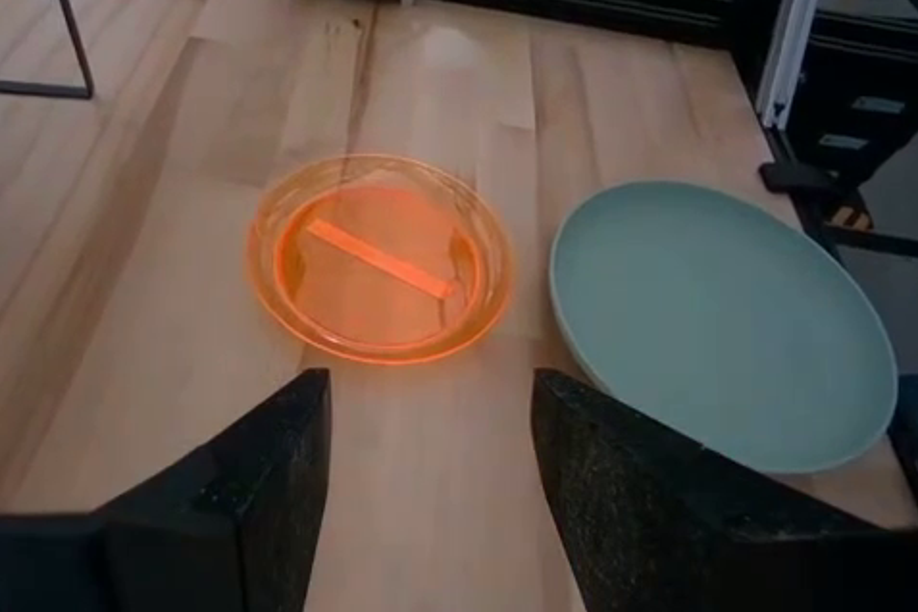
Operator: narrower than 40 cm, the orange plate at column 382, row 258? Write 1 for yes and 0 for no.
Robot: 1
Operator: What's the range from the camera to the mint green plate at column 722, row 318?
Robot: about 39.0 cm
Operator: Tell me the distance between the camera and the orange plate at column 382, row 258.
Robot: about 39.0 cm
